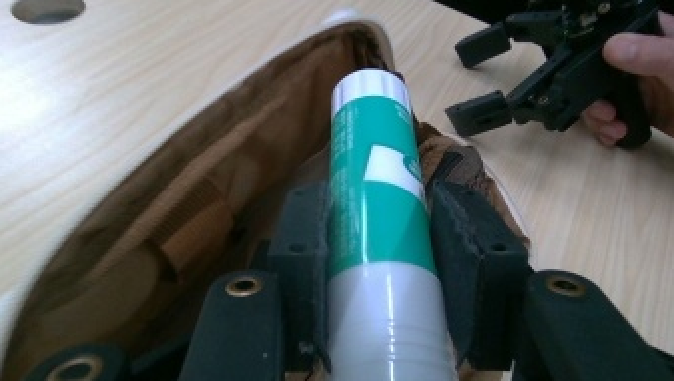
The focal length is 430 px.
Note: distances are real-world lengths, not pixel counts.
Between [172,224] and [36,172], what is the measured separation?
0.561ft

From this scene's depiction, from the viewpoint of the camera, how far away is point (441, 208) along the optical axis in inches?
3.69

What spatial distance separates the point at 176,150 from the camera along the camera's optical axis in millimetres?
115

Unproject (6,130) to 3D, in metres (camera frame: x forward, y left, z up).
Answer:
(0.250, 0.192, 0.035)

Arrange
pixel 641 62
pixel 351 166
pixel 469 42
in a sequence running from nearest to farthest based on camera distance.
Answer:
1. pixel 351 166
2. pixel 641 62
3. pixel 469 42

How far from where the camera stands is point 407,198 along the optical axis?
0.332ft

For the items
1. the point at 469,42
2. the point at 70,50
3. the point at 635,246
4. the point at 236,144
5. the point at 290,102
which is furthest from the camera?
the point at 469,42

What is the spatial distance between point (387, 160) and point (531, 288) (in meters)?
0.051

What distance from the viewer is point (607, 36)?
244 millimetres

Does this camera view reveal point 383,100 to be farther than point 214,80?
No

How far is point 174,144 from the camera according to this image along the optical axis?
11.5cm

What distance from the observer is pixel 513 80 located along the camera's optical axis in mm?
357

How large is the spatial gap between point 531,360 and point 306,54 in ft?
0.411

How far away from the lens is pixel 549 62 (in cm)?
26.4

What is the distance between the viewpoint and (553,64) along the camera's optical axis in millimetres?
260

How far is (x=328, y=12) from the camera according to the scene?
1.255 ft

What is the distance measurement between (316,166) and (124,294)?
0.325 feet

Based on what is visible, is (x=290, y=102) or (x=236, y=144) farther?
(x=290, y=102)

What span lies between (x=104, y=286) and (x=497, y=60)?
1.179 ft

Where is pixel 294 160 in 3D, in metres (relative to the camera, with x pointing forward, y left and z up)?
(0.173, 0.017, 0.012)

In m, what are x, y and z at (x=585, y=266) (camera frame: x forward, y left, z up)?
(0.245, -0.142, -0.043)

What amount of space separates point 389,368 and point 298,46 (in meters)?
0.115

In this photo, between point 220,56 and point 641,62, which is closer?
point 641,62
